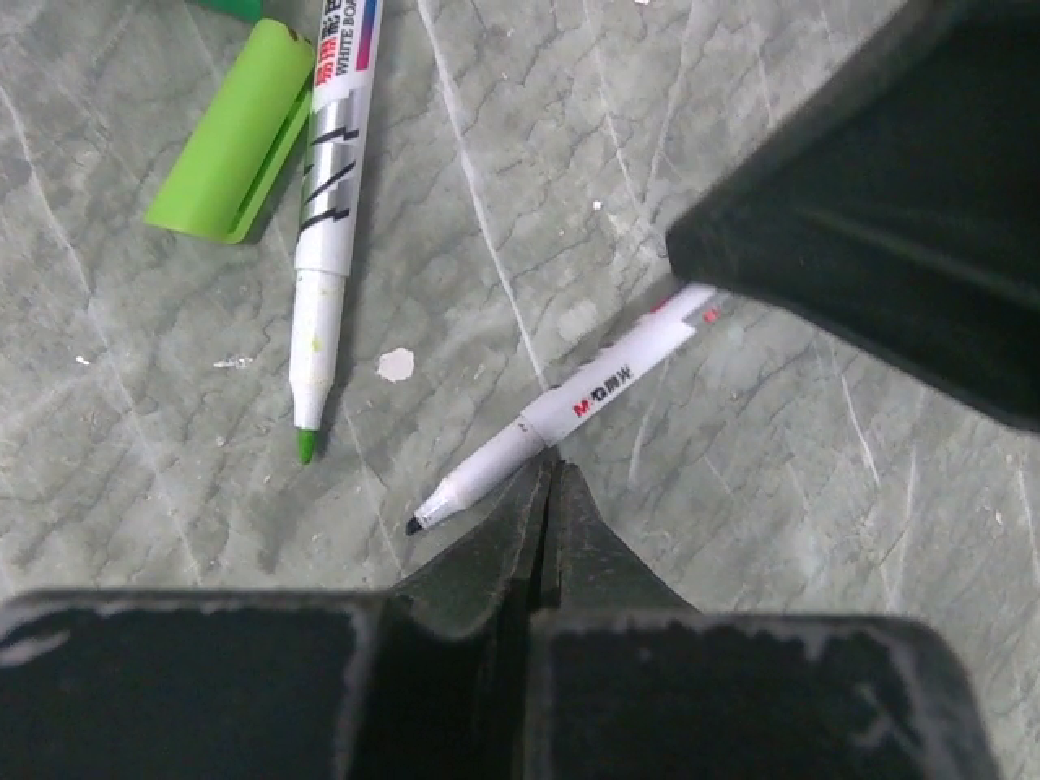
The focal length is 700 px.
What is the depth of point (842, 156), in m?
0.107
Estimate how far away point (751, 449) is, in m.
0.172
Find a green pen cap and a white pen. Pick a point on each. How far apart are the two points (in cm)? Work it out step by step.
Green pen cap: pixel (208, 202), depth ≈ 12.0 cm
White pen: pixel (348, 33), depth ≈ 12.6 cm
Gap in the image plane ≈ 3.9 cm
Depth gap = 12.6 − 12.0 = 0.6 cm
Distance = √(gap in the image plane² + depth gap²) = √(3.9² + 0.6²) = 3.9 cm
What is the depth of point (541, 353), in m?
0.152
